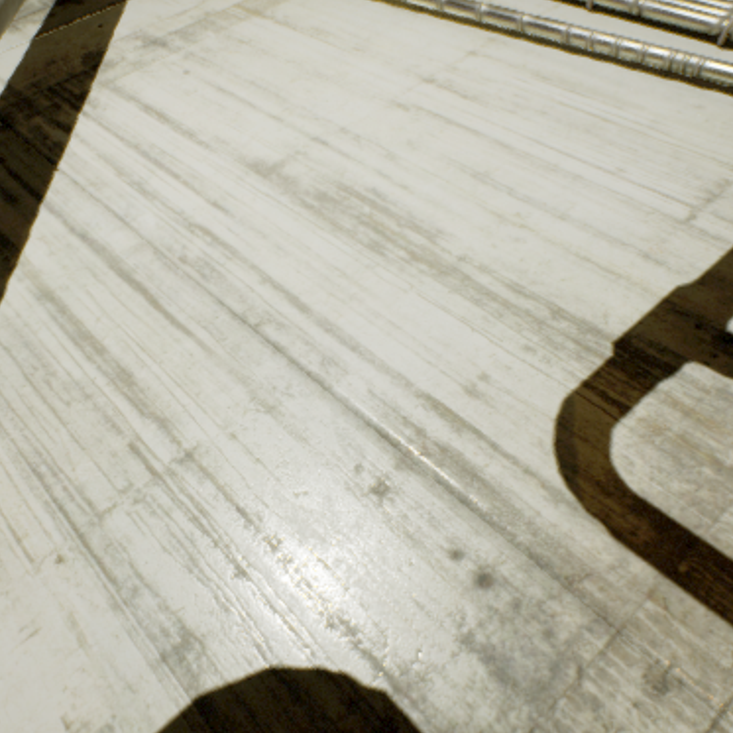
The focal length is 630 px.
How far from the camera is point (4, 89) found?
405 cm

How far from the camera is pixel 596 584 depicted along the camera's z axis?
6.52 feet

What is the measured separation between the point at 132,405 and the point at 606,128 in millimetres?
2843

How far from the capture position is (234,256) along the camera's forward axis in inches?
116

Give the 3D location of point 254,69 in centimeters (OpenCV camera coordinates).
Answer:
(-75, -193, 414)

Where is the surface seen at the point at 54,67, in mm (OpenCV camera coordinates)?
(-2207, -2105, 4233)

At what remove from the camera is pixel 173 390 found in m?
2.41

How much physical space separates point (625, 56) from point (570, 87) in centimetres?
36

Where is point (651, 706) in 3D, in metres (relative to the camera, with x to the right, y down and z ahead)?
(0.74, 0.91, 1.78)

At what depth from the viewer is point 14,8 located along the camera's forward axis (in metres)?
2.63

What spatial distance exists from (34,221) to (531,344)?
2.52 metres

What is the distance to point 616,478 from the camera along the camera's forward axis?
2230mm

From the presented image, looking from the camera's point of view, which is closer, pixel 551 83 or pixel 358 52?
pixel 551 83

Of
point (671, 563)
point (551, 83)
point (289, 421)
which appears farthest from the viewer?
point (551, 83)

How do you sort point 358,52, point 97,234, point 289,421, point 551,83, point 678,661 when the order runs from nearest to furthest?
point 678,661, point 289,421, point 97,234, point 551,83, point 358,52

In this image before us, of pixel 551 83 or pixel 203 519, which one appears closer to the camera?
pixel 203 519

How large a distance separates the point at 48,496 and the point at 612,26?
4353 mm

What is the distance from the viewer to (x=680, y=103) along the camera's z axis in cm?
377

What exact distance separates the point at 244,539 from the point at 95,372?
3.31 feet

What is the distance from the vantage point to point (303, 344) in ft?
8.48

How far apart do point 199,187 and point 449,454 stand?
79.2 inches

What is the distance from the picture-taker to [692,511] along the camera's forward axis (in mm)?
2162

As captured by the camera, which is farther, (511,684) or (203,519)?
(203,519)
